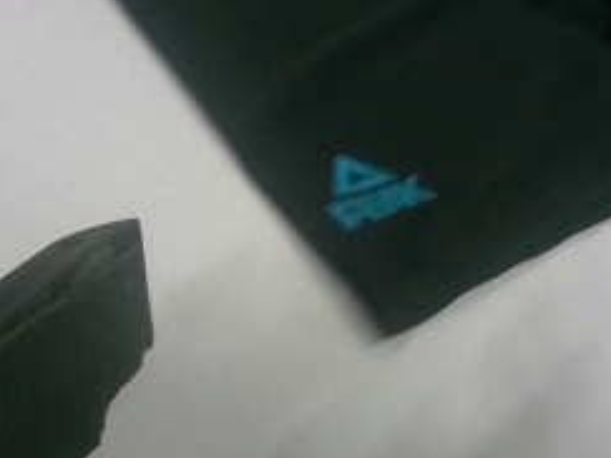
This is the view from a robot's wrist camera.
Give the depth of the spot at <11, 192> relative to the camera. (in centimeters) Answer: 17.4 cm
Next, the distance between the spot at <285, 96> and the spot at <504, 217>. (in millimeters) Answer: 86 mm
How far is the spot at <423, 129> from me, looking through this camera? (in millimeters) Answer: 187 mm
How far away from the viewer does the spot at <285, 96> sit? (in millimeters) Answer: 194 mm
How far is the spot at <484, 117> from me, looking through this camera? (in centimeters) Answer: 19.0 cm
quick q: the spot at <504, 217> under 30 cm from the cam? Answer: yes
